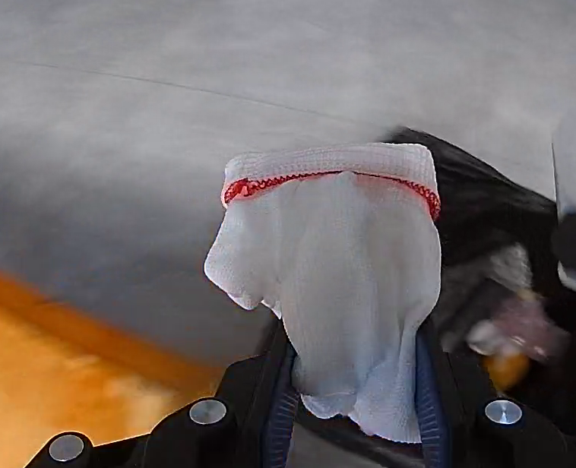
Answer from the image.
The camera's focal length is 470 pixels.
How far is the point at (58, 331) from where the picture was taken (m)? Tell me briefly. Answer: The range from the camera to the point at (58, 331) is 0.182 meters.
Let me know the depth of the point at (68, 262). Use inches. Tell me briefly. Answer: In this image, the depth of the point at (68, 262) is roughly 27.2 inches.
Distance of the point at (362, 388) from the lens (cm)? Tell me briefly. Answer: The point at (362, 388) has a depth from the camera of 10.4 centimeters.
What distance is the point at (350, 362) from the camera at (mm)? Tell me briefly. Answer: Along the camera's viewing axis, the point at (350, 362) is 103 millimeters out.
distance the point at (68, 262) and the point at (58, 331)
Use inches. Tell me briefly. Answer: Measured in 3D, the distance from the point at (68, 262) to the point at (58, 331) is 22.3 inches.
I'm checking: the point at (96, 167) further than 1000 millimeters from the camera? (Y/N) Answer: N
